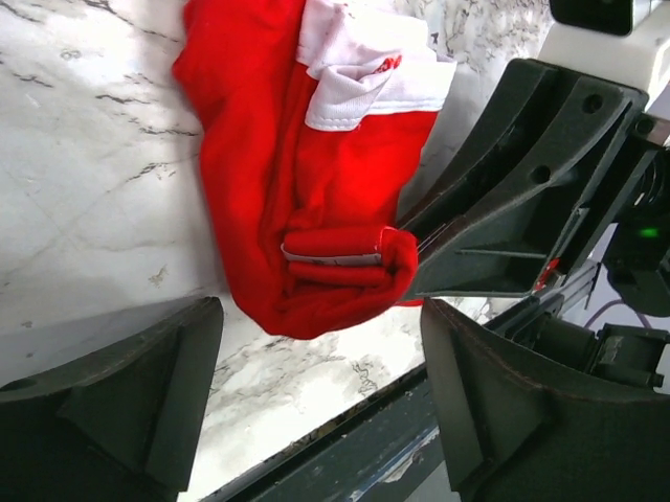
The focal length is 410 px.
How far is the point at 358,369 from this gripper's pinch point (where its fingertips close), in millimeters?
109

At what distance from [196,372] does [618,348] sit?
1.537ft

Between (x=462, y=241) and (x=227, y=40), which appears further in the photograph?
(x=462, y=241)

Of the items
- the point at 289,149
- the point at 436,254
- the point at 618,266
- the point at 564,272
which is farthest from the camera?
the point at 618,266

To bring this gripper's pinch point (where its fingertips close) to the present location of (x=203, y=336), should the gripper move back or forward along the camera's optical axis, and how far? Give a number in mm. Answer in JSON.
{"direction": "back", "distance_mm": 23}

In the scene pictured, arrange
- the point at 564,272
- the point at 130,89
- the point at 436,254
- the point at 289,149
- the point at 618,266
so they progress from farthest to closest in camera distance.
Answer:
the point at 618,266 > the point at 564,272 > the point at 436,254 > the point at 289,149 > the point at 130,89

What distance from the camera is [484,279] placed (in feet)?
0.671

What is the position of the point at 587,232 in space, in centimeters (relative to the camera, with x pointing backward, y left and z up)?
(-19.5, -12.0, 1.1)

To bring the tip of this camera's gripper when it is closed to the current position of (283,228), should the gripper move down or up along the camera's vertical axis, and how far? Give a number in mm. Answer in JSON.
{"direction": "up", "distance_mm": 29}

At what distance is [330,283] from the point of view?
0.149 m

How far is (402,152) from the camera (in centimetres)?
17.0

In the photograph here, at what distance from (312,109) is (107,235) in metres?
0.073

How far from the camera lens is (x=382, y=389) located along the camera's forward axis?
28.1cm

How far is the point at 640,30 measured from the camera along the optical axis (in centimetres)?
17.2

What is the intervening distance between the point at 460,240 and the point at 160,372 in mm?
131

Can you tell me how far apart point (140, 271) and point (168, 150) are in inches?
1.54

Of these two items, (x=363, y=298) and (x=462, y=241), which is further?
(x=462, y=241)

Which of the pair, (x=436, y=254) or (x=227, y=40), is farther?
(x=436, y=254)

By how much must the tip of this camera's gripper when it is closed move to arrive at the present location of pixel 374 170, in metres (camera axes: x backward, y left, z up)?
(-0.012, -0.021, 0.052)

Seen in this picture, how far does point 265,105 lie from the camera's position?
0.424ft

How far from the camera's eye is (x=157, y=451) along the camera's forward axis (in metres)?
0.094

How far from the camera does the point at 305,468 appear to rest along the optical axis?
9.30 inches

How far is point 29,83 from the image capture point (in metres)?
0.097

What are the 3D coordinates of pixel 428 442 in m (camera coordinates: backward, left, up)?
(-0.355, -0.079, -0.163)

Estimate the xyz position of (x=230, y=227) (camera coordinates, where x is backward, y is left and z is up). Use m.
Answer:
(-0.136, 0.036, 0.009)

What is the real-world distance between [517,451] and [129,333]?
0.118 metres

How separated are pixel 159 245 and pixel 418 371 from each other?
0.248m
